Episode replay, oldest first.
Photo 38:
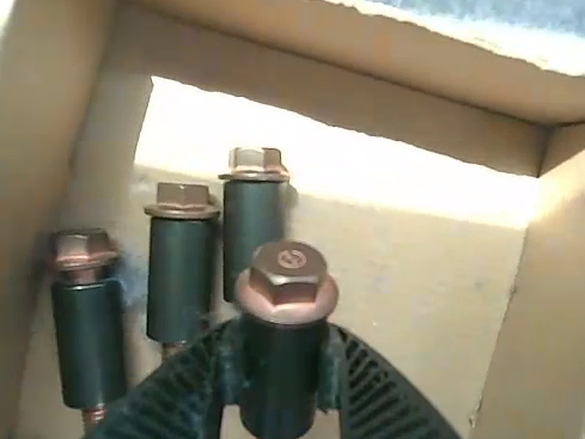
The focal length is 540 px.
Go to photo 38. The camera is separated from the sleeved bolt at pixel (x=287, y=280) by 0.10 m.
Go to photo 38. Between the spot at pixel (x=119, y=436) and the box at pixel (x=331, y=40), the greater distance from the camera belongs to the box at pixel (x=331, y=40).
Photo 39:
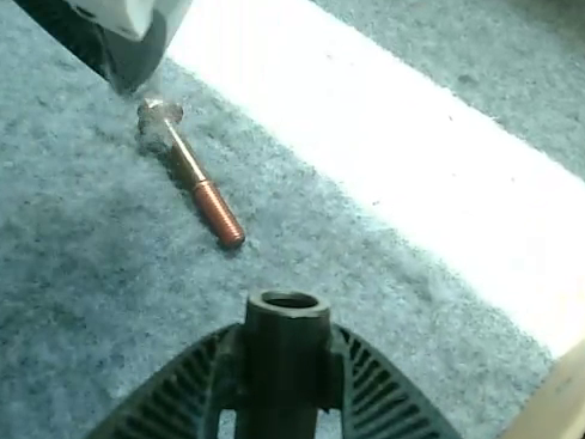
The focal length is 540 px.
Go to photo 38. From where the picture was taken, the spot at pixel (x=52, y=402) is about 0.16 m away.
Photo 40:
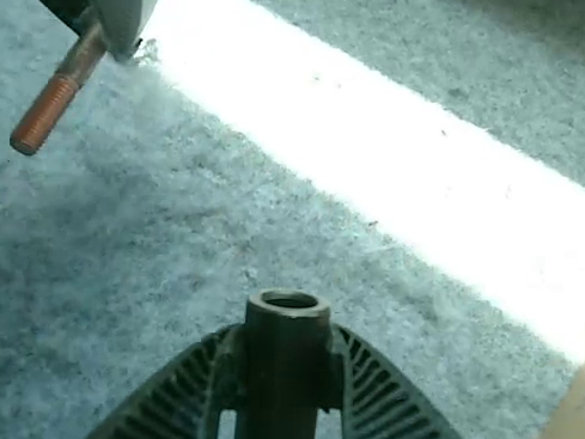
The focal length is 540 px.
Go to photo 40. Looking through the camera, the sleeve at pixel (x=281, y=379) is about 0.12 m away.
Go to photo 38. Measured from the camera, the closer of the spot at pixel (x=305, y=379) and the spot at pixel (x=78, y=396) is the spot at pixel (x=305, y=379).
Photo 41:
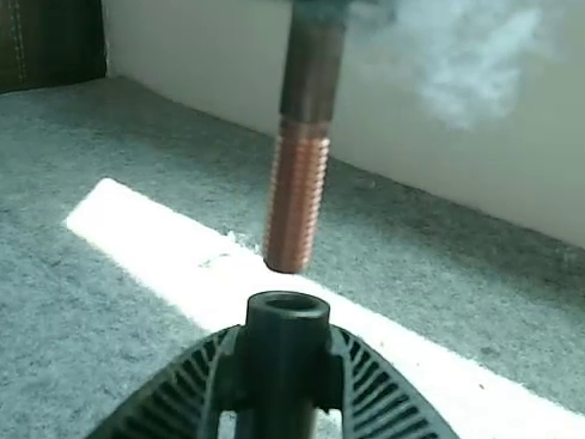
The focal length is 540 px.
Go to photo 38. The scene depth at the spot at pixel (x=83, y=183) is 0.16 m.
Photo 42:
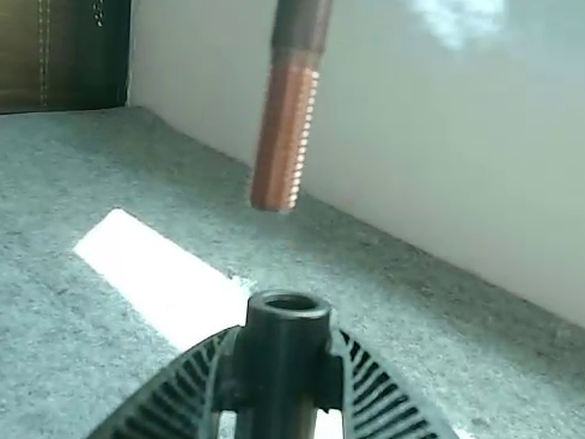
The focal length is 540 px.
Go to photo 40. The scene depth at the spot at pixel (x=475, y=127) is 0.28 m.
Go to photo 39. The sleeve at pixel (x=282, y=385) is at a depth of 0.12 m.
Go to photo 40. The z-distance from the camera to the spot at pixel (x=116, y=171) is 0.24 m.
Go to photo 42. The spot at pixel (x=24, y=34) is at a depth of 0.64 m.
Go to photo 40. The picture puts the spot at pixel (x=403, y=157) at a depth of 0.26 m.
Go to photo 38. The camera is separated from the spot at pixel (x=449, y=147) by 0.17 m.
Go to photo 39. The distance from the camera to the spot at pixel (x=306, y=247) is 0.23 m.
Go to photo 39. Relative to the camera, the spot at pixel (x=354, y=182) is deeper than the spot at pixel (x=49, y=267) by 0.04 m.
